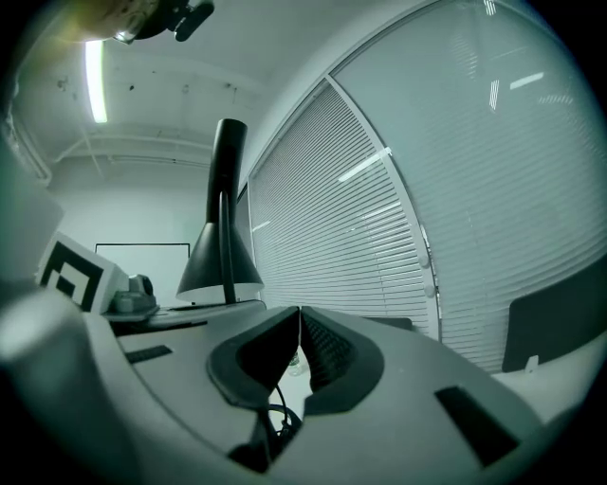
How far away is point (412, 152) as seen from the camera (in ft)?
1.259

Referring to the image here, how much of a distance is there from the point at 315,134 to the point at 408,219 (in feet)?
2.329

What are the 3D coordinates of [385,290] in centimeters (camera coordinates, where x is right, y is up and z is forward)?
(29.5, -18.4, 46.5)

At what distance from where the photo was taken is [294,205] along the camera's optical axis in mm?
874

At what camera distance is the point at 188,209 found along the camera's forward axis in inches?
70.82

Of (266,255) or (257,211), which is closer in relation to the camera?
(266,255)

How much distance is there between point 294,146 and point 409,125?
727mm

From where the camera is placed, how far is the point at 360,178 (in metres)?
0.545

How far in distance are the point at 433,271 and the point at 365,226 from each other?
28.6 centimetres

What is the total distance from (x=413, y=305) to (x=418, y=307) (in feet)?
0.056

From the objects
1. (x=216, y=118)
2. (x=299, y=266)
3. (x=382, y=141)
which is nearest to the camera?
(x=382, y=141)

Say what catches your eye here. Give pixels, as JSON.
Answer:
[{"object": "lamp", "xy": [220, 255]}]

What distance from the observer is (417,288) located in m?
0.380

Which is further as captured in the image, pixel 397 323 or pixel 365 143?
pixel 365 143

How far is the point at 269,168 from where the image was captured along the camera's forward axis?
3.766 feet

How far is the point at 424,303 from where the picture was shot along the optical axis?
14.04 inches

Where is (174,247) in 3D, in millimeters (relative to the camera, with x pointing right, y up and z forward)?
(-1738, -107, 1539)

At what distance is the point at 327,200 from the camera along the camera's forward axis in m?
0.678
